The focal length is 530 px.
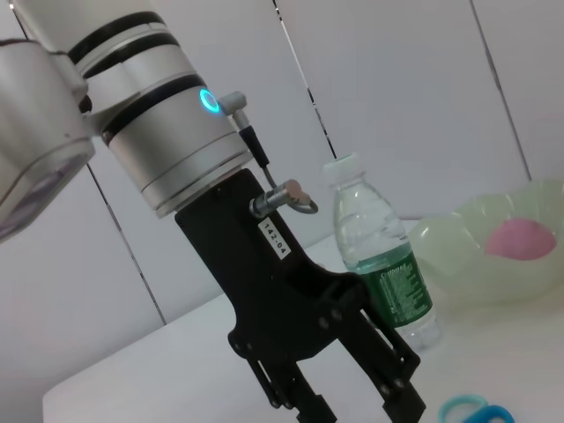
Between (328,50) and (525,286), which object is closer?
(525,286)

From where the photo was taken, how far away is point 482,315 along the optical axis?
0.482 m

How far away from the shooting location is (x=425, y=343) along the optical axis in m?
0.459

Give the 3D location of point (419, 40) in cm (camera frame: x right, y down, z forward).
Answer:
(17.2, -22.4, 69.9)

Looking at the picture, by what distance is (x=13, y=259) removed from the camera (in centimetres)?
78.5

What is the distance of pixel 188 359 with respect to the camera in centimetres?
66.5

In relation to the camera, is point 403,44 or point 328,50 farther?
point 328,50

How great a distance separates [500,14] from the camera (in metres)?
0.586

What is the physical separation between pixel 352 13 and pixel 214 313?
0.490 m

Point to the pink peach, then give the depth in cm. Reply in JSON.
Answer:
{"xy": [521, 237], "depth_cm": 50.2}

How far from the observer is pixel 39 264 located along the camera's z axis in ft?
2.620

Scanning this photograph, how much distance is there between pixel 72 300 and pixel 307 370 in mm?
465

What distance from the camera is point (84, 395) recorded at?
69.7 centimetres

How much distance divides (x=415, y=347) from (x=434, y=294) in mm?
117

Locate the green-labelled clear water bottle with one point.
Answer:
(383, 265)

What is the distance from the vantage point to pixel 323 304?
26.5cm

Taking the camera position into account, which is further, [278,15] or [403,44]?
[278,15]

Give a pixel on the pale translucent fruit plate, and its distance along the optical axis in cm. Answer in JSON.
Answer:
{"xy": [458, 251], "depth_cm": 60.1}

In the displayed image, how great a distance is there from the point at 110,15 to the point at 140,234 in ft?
2.086

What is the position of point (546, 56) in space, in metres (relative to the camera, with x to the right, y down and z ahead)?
(0.270, -0.163, 0.562)
